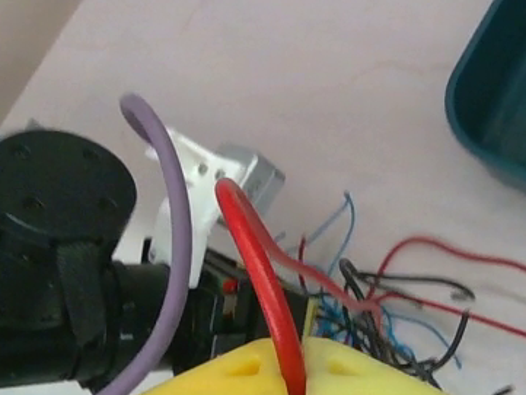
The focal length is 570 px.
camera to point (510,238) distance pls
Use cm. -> Point (510,238) sits about 35.7 cm away.
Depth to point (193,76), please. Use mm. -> About 543 mm.
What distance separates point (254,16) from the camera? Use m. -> It's roughly 0.536 m from the lens.
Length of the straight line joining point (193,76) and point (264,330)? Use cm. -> It's about 31.1 cm.
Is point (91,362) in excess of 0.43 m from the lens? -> no
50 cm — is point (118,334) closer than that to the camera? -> yes
